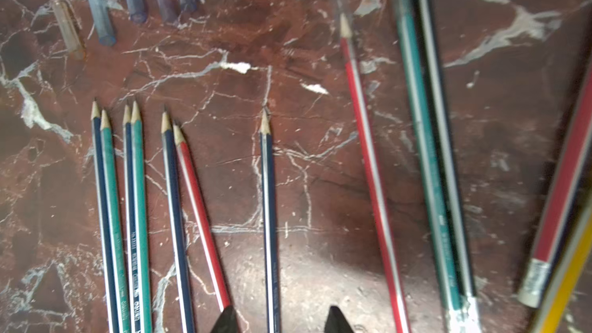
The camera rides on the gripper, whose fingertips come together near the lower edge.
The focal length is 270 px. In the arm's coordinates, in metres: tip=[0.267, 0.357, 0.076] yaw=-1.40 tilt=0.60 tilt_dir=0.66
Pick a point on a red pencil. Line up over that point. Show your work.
Red pencil: at (183, 151)
Going straight down, the gripper lands at: (314, 268)
Gap right in the image ≈ -0.084 m
Gap up in the image ≈ 0.064 m
Image right, in the arm's axes = (cos(yaw), sin(yaw)) = (cos(-1.40), sin(-1.40)) = (0.170, -0.985)
Image up, in the arm's axes = (-sin(yaw), cos(yaw)) = (0.985, 0.170)
Move = gap right * image right + gap up * image up = -0.084 * (0.170, -0.985) + 0.064 * (0.985, 0.170) = (0.049, 0.094) m
Goal = tip + move = (0.267, 0.357) + (0.049, 0.094) = (0.316, 0.451) m
Length of the move = sqrt(0.049^2 + 0.094^2) = 0.106 m
Lined up before the move (within 0.02 m)? 0.106 >= 0.02, so no
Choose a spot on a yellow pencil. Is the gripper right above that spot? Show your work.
Yellow pencil: at (550, 311)
Going straight down, the gripper lands at: (314, 268)
Gap right in the image ≈ 0.105 m
Gap up in the image ≈ -0.006 m
Image right, in the arm's axes = (cos(yaw), sin(yaw)) = (cos(-1.40), sin(-1.40)) = (0.170, -0.985)
Image up, in the arm's axes = (-sin(yaw), cos(yaw)) = (0.985, 0.170)
Move = gap right * image right + gap up * image up = 0.105 * (0.170, -0.985) + (-0.006) * (0.985, 0.170) = (0.012, -0.104) m
Goal = tip + move = (0.267, 0.357) + (0.012, -0.104) = (0.279, 0.253) m
Length of the move = sqrt(0.012^2 + (-0.104)^2) = 0.105 m
Lined up (within 0.02 m)? 0.105 >= 0.02, so no
